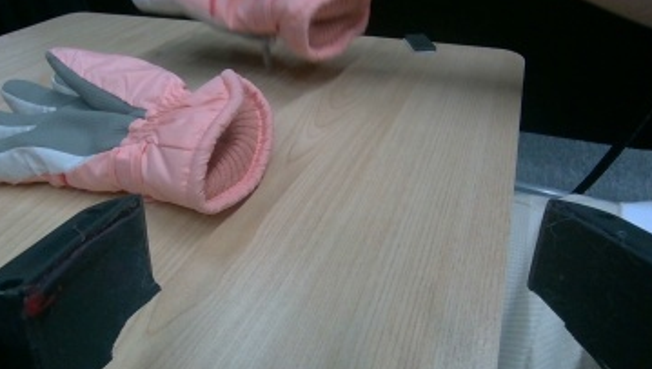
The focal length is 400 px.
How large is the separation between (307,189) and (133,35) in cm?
37.1

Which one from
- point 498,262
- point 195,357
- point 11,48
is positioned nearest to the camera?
point 195,357

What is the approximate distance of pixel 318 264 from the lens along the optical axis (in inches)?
7.18

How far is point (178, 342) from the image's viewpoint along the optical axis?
15.0 centimetres

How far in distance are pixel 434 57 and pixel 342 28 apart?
0.336 feet

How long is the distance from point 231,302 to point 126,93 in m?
0.151

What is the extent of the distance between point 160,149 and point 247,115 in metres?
0.059

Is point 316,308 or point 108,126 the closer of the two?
point 316,308

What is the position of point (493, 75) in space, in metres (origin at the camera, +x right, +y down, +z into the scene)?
(0.142, -0.093, 0.347)

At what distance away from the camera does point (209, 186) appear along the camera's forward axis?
201 millimetres

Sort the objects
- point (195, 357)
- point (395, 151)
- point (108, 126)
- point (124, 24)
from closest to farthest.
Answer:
point (195, 357) → point (108, 126) → point (395, 151) → point (124, 24)

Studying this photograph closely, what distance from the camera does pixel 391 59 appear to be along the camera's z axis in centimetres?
38.3

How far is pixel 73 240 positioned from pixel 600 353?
100mm

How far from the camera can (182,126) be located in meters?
0.199

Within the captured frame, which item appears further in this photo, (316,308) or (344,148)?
(344,148)

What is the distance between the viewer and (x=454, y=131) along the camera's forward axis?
275 millimetres

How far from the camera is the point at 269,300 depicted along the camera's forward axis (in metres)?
0.167

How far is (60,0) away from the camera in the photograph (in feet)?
5.711

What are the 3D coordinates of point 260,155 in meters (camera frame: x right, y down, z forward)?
(-0.039, -0.017, 0.231)

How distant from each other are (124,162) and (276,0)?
17.8 centimetres

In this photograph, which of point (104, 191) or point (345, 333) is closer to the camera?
point (345, 333)

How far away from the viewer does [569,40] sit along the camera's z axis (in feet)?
2.736

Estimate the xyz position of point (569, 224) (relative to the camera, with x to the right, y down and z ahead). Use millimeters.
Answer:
(49, 8, 82)
